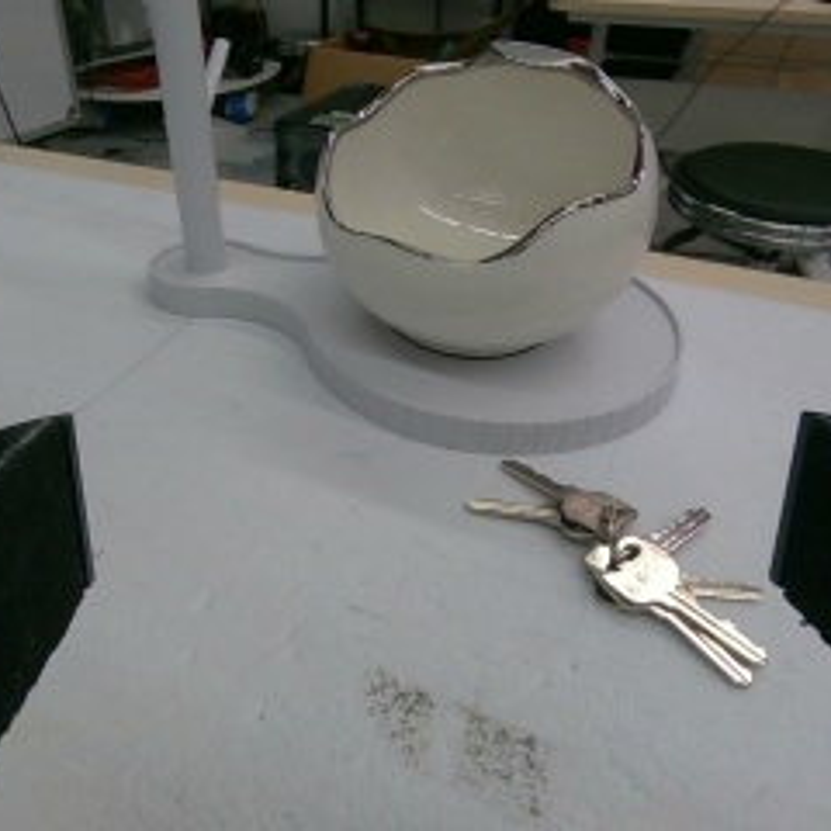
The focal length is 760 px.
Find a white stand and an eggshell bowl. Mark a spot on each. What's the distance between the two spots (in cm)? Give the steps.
White stand: pixel (583, 392), depth ≈ 29.7 cm
Eggshell bowl: pixel (493, 199), depth ≈ 34.6 cm
Offset in the image plane ≈ 9.4 cm
Depth offset = 34.6 − 29.7 = 4.9 cm
Distance = √(offset in the image plane² + depth offset²) = √(9.4² + 4.9²) = 10.6 cm
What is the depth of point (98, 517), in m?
0.258
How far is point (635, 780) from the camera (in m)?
0.187
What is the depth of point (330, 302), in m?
0.347
